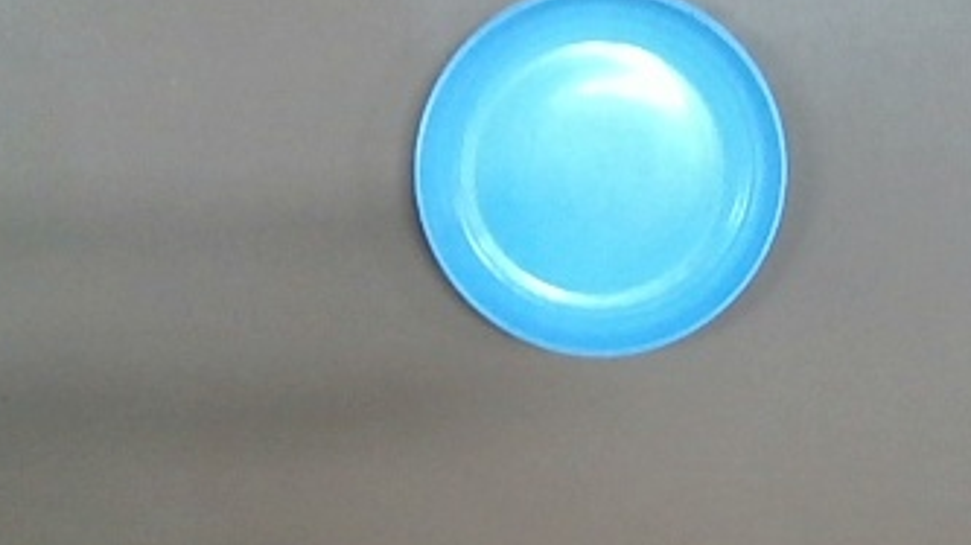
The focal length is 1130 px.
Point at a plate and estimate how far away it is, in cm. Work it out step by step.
Location: (602, 138)
Edges: (415, 169), (785, 169)
Apparent span = 785 − 415 = 370 px
True span ≈ 19.5 cm
Depth = focal length × true span / apparent span = 1130 × 19.5 / 370 = 59.6 cm
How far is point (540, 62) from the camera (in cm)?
59.6
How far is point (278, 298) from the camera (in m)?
0.631
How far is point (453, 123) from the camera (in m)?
0.598
